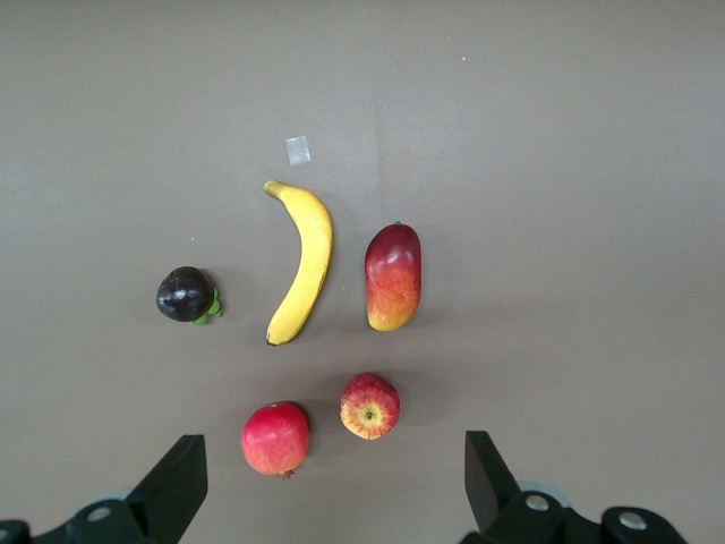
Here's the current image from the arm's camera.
If I drew a straight line from the small tape scrap at pixel (298, 151) to the pomegranate at pixel (276, 438), how long would it be?
A: 0.325 m B: 0.526 m
A
the pomegranate how wide
A: 0.076 m B: 0.049 m C: 0.032 m D: 0.119 m
A
How wide is the red-orange mango, for grasping purposes?
A: 0.036 m B: 0.062 m
B
Is the width of the streaked red apple above 0.095 m?
A: No B: Yes
A
how wide the dark purple fruit is?
A: 0.028 m B: 0.058 m
B
depth of the dark purple fruit
A: 0.477 m B: 0.231 m
A
how far away is the red-orange mango from the camera in this shot
A: 1.006 m B: 0.102 m C: 0.219 m D: 0.470 m
D
